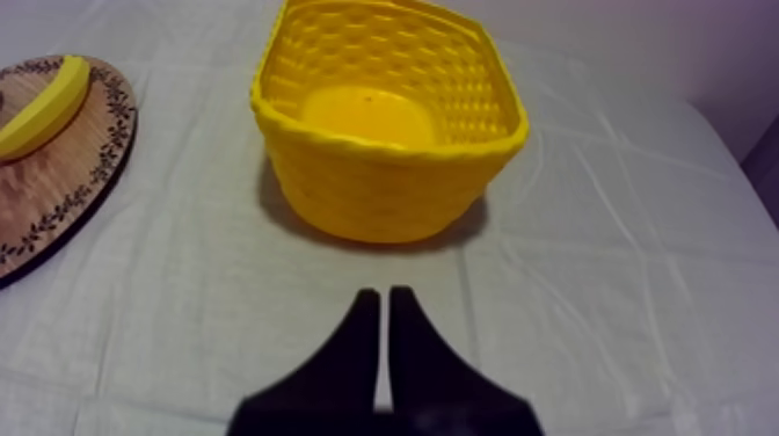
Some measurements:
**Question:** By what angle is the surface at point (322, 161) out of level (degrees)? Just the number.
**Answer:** 78

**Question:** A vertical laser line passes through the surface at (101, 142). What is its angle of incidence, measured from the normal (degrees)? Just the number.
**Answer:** 10

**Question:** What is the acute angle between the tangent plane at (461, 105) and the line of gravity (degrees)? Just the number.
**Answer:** 17

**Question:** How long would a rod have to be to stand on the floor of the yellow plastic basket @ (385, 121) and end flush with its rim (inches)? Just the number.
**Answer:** 4.1

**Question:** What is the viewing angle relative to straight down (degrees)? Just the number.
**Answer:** 42

